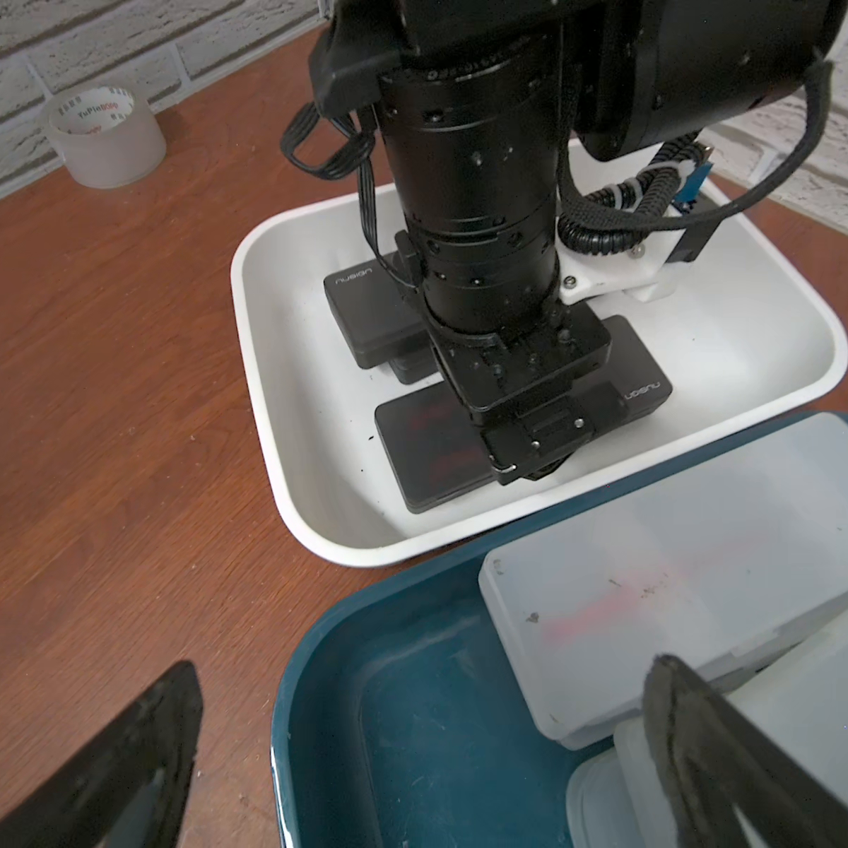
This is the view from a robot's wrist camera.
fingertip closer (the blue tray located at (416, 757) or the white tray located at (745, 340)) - The blue tray.
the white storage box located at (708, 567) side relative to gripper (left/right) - Right.
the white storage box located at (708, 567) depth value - 20 cm.
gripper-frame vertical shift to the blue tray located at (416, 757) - 17 cm down.
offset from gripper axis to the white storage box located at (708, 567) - 12 cm to the right; 6 cm down.
